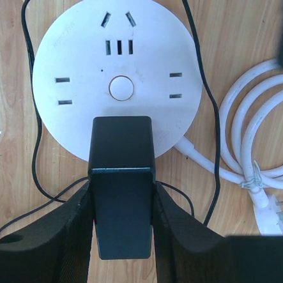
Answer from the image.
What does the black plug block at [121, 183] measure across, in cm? 2.9
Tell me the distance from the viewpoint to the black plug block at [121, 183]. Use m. 0.123
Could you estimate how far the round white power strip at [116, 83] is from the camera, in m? 0.160
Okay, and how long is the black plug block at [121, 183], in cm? 7.7
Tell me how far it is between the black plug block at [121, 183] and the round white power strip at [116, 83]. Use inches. 2.6
